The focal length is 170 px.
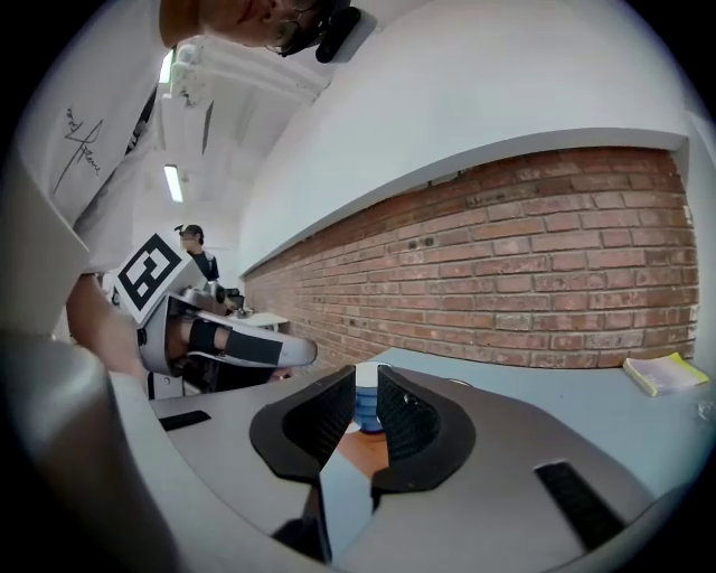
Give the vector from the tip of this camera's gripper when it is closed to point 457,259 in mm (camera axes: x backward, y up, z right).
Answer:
(-428, 142, 318)

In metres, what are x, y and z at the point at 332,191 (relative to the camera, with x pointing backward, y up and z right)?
(-0.779, 0.469, -0.166)

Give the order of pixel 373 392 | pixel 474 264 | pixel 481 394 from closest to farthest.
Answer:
1. pixel 481 394
2. pixel 373 392
3. pixel 474 264

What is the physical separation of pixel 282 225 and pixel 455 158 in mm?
1292

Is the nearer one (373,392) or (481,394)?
(481,394)

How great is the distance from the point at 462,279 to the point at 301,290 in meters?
1.156

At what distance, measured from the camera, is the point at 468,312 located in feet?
1.678

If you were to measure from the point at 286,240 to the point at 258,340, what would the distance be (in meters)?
1.254

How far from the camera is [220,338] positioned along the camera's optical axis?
0.329 ft

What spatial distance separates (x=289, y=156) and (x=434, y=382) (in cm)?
185.8

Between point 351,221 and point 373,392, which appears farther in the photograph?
point 351,221

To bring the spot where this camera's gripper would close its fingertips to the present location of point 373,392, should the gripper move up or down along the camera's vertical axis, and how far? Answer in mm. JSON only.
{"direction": "down", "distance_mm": 77}

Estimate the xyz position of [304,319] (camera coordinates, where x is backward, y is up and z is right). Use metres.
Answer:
(-1.292, -0.275, -0.487)

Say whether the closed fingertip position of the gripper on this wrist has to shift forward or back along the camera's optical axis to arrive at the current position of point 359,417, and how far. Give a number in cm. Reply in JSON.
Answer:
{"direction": "forward", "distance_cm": 8.6}

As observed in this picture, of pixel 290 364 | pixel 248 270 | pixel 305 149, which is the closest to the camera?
pixel 290 364

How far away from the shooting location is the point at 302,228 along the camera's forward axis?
1.005 metres

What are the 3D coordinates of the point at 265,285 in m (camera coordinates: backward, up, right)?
(-2.100, -0.011, -1.359)

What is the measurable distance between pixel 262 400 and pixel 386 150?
2.497 ft

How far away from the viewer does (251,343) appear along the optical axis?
0.108 meters

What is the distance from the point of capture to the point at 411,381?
8.4cm

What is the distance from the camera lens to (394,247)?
70.8cm

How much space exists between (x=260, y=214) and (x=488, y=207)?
91.76 inches

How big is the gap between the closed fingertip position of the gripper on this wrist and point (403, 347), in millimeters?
639

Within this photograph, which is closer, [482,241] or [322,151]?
[482,241]

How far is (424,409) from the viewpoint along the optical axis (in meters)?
0.061

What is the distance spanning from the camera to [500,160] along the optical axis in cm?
39.3

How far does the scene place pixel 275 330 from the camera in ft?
4.713
